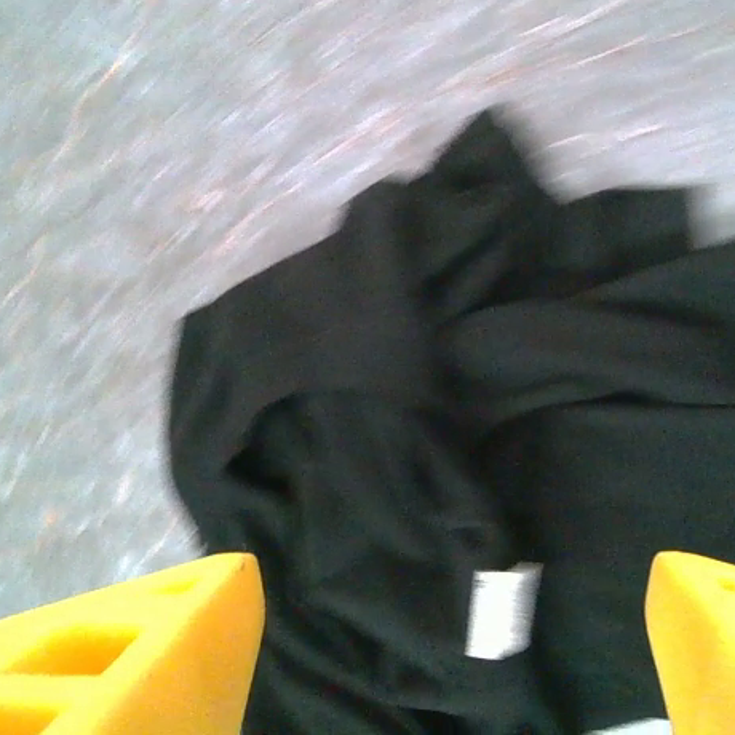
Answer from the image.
**Question:** A crop window starts centred on the image; to move it farther from the white label near x=504, y=595, should it slide right or left?
a: right
b: left
**Answer:** b

**Question:** From the viewpoint of someone looking out from the camera, is the white label near x=504, y=595 on their left or right?
a: left
b: right
**Answer:** b

